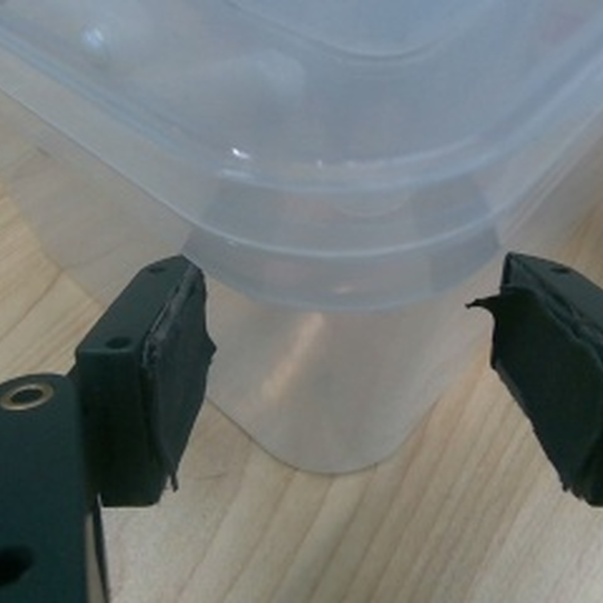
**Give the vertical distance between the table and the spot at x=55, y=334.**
0.0 in

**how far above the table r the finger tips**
2.7 in

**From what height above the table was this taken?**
6.2 in

